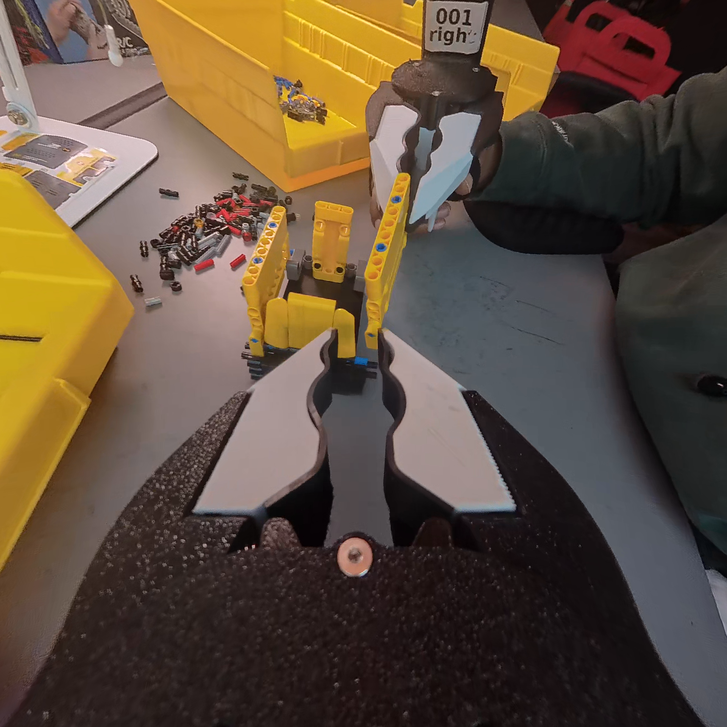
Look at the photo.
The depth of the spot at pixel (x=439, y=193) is 0.179 meters.
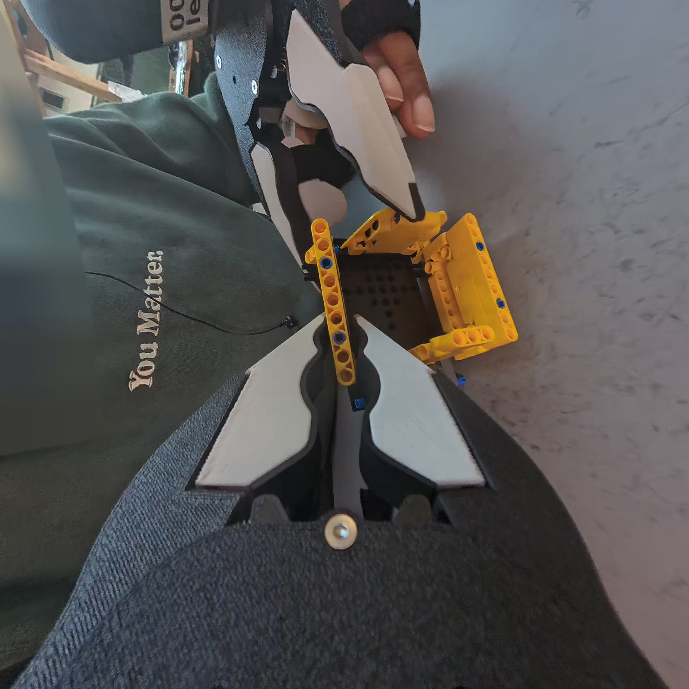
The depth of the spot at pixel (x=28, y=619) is 0.184 meters.
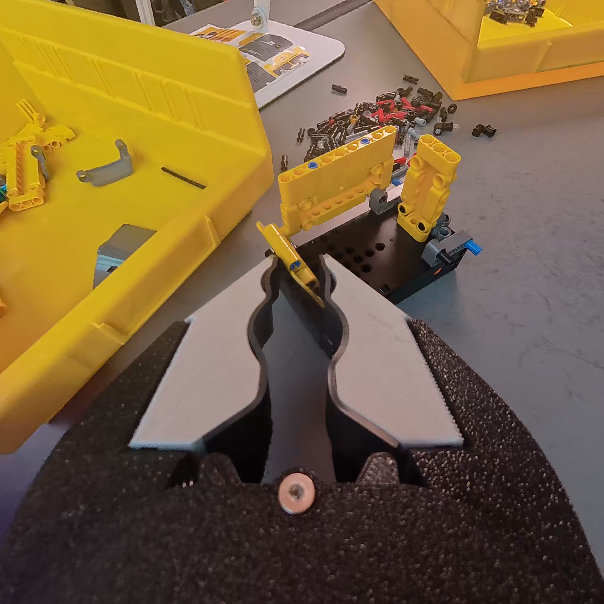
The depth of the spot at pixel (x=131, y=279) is 0.158 meters.
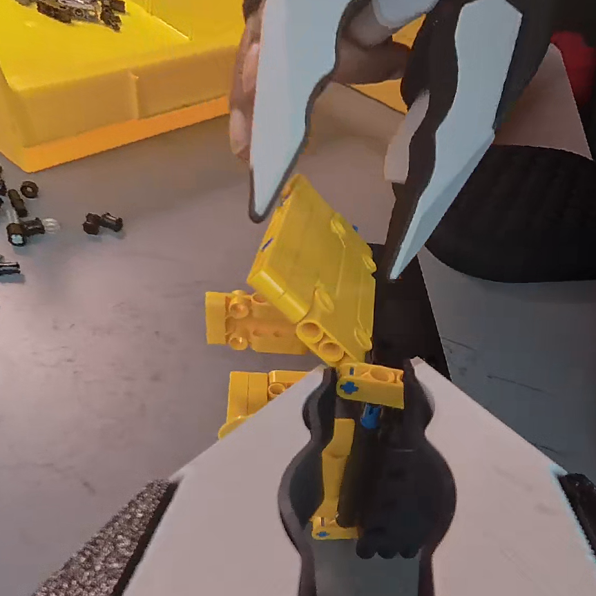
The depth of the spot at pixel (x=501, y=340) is 0.296 meters.
